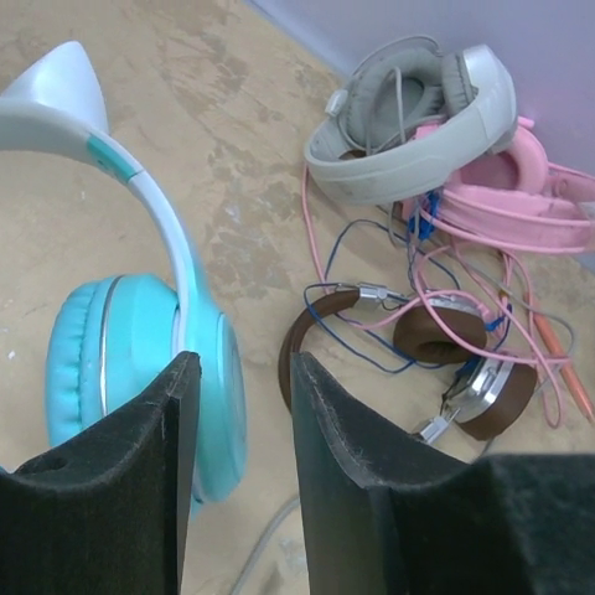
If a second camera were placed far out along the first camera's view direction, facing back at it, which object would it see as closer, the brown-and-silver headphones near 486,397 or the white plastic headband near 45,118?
the brown-and-silver headphones
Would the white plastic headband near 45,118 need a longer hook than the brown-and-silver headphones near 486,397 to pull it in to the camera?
no
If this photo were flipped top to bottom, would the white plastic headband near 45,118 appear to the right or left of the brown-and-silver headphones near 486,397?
left
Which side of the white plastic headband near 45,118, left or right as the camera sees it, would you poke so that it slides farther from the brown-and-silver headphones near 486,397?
right
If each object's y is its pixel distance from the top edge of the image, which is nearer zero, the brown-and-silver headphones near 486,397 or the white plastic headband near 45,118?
the white plastic headband
